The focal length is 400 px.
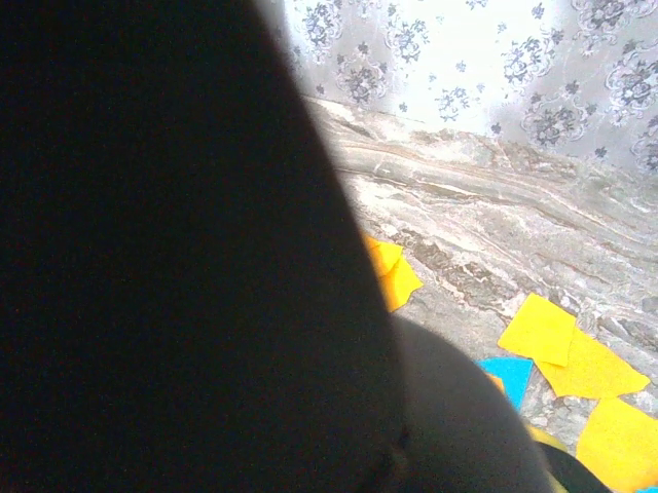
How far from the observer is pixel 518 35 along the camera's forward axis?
1.320 ft

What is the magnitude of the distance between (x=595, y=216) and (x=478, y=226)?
0.125 meters

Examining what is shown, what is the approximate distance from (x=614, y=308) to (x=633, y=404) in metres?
0.083

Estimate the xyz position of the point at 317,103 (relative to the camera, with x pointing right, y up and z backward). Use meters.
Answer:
(-0.018, 0.196, -0.545)

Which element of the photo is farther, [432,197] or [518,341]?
[432,197]

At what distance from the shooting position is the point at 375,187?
437 mm

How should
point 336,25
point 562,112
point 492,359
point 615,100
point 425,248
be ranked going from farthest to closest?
point 336,25 > point 562,112 > point 615,100 > point 425,248 > point 492,359

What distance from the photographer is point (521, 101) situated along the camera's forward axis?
447 millimetres

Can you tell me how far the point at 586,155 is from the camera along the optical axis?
461 millimetres

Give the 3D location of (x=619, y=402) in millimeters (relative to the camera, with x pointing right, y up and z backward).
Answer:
(211, -113, -290)

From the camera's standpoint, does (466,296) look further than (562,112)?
No

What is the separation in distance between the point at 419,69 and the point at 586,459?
16.12 inches

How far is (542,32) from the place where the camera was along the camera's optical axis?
1.287 feet

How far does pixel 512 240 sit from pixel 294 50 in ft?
1.170

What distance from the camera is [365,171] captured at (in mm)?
455

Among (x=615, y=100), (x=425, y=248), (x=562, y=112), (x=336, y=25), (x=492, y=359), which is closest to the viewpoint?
(x=492, y=359)

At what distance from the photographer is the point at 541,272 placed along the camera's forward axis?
364mm

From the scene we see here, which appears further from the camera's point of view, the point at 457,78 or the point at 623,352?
the point at 457,78

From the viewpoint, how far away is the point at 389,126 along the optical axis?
0.509 metres

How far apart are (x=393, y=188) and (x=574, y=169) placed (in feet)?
0.694

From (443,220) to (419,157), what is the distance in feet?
0.331

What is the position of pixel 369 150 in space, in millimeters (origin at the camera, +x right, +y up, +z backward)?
(47, 115, -479)

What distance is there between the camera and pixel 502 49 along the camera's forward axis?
1.369ft
